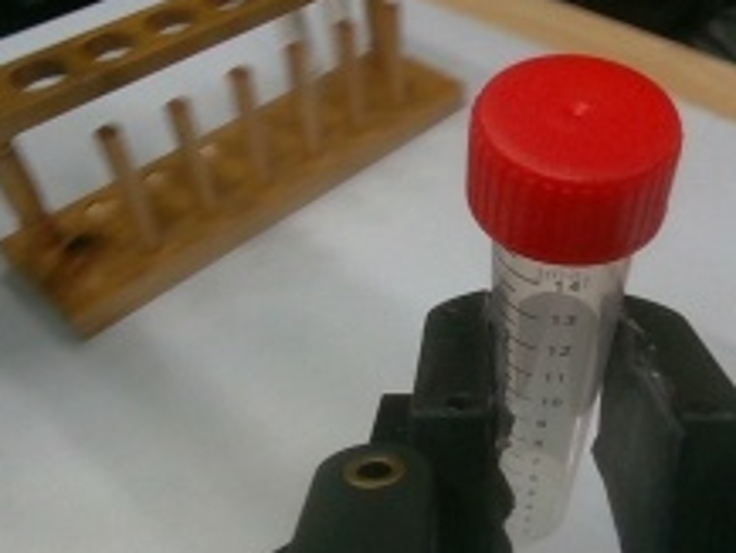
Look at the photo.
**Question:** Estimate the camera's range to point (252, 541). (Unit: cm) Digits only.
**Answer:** 24.9

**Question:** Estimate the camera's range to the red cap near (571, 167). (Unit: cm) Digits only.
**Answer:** 5.5

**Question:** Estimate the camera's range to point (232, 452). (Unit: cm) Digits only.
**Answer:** 27.6

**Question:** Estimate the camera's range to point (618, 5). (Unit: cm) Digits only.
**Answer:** 152.4

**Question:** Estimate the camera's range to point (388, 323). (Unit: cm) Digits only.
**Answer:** 31.4

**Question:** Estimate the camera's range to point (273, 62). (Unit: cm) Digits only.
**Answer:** 48.2

